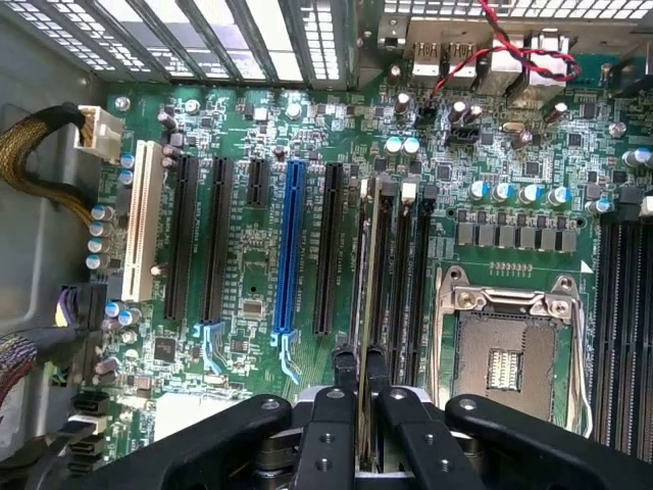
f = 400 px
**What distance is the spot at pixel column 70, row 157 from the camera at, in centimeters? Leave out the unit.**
22

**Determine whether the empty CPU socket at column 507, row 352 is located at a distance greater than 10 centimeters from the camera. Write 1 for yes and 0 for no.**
1

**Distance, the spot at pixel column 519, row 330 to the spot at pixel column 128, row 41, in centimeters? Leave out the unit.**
24

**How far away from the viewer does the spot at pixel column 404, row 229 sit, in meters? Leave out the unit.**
0.21

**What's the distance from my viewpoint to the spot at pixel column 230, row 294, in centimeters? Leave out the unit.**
22

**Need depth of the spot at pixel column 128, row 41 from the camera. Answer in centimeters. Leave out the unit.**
19

